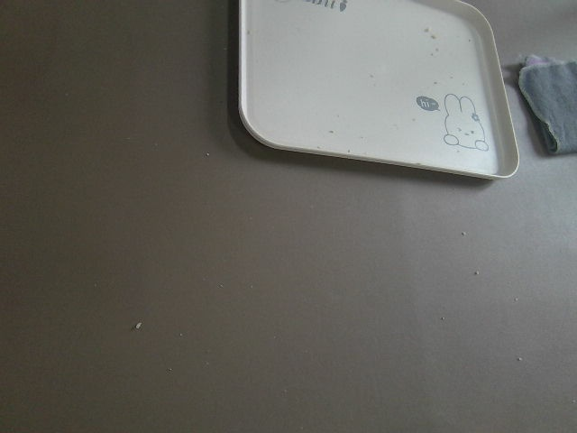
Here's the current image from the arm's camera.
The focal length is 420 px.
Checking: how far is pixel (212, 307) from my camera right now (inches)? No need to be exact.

Around 12 inches.

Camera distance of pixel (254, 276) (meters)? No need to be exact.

Roughly 0.31 meters from the viewpoint.

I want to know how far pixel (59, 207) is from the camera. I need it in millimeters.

Roughly 278 millimeters.

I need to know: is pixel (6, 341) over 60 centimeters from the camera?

no

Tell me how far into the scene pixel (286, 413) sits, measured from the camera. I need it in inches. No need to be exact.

That's 12 inches.

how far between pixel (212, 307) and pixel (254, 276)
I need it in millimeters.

~39 millimeters

